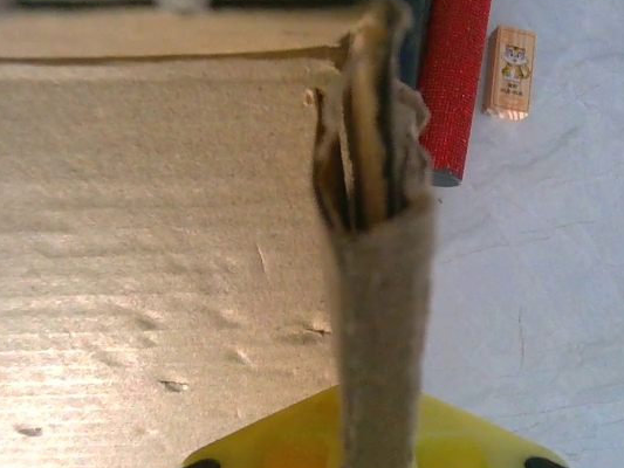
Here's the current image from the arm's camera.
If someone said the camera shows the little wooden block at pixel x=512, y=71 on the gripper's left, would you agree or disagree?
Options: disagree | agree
disagree
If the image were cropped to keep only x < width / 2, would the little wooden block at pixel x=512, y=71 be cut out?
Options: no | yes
yes
